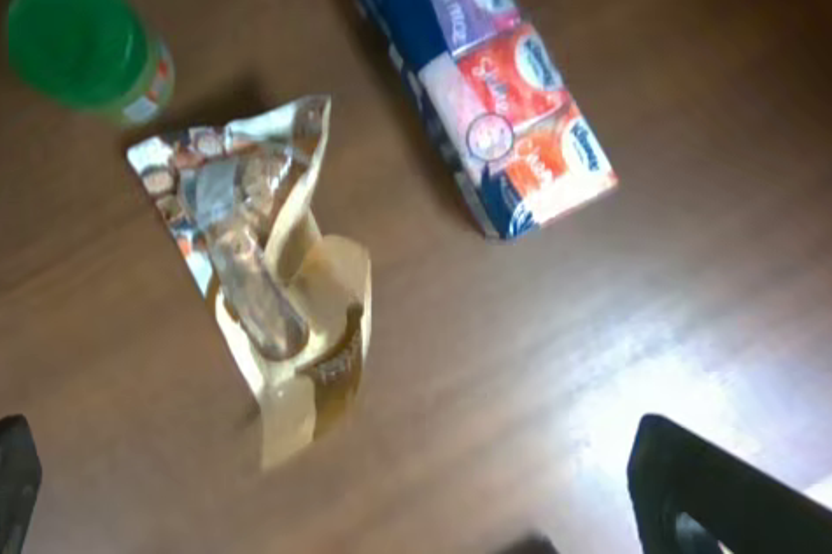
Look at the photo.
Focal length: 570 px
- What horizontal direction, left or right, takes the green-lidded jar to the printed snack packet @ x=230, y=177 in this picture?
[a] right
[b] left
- [a]
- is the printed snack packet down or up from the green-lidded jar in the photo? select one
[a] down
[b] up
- [a]
